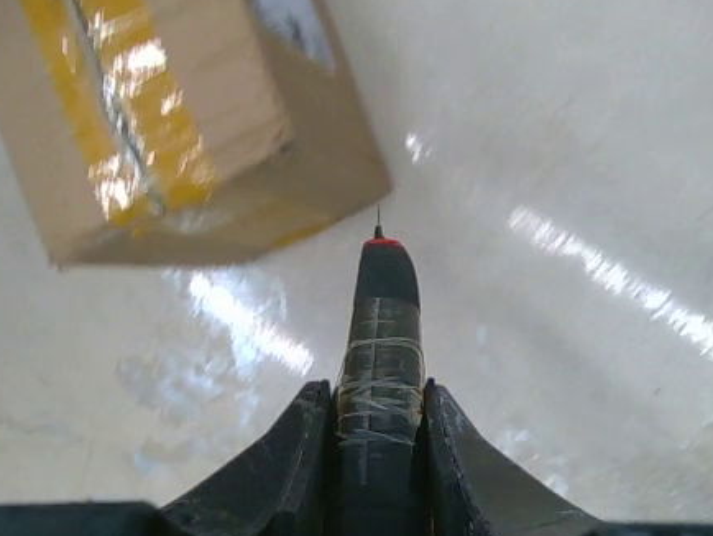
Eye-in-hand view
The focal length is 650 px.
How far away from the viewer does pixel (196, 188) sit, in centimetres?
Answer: 23.2 cm
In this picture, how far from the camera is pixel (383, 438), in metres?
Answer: 0.118 m
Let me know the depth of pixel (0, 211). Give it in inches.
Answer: 17.0 in
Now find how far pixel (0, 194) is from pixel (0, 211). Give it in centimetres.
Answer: 1.1 cm
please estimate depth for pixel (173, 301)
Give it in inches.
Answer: 15.5 in
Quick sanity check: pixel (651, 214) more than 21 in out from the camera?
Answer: no
